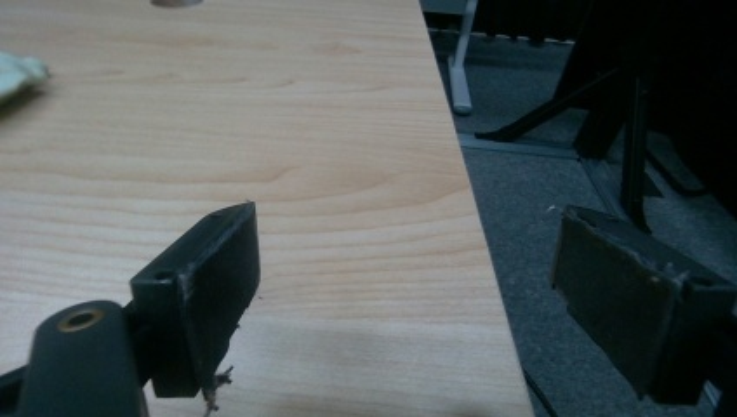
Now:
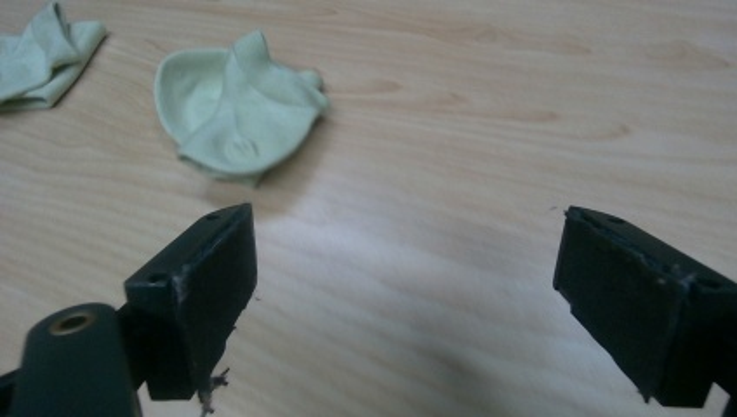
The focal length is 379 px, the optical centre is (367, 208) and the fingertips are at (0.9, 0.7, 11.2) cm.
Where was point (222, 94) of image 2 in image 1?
out of view
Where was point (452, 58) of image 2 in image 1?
[173, 55]
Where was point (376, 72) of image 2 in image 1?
[104, 65]
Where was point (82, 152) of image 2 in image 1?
out of view
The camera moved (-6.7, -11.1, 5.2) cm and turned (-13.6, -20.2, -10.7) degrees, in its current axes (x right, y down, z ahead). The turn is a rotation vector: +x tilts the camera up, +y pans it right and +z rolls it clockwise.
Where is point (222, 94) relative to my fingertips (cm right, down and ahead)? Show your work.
Same point in image 1: out of view, so can't triangulate
Estimated depth ≈ 20.2 cm
Right of the camera = (x - centre x) · depth / focal length = (222 - 367) · 20.2 / 379 = -7.7 cm
Down from the camera = (y - centre y) · depth / focal length = (94 - 208) · 20.2 / 379 = -6.1 cm
Offset = (right, down, depth) - fingertips = (-7.7, -6.1, 20.2) - (0.9, 0.7, 11.2) = (-8.6, -6.8, 9.0) cm
Would closing now pinch that exact spot? no
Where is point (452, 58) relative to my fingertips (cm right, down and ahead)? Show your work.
Same point in image 1: (173, 55)
Lens distortion: small
With the camera's turn undone = (173, 55) rotated by (13.6, 20.2, 10.7) degrees = (346, -64)
Shift in y = -64 - 58 = -122 px
Pixels from centre = -64 - 208 = -272 px
Depth = (focal length · move down - pixels from centre · move ahead) / shift = (379 · (-11.1) - (-272) · 5.2) / (-122) = (-4206.9 - (-1414.4)) / (-122) = -2792.5 / (-122) = 22.9 cm
Right of the camera = (x - centre x) · depth / focal length = (452 - 367) · 22.9 / 379 = 5.1 cm
Down from the camera = (y - centre y) · depth / focal length = (58 - 208) · 22.9 / 379 = -9.1 cm
Offset = (right, down, depth) - fingertips = (5.1, -9.1, 22.9) - (0.9, 0.7, 11.2) = (4.2, -9.8, 11.7) cm
Would closing now pinch that exact spot? no
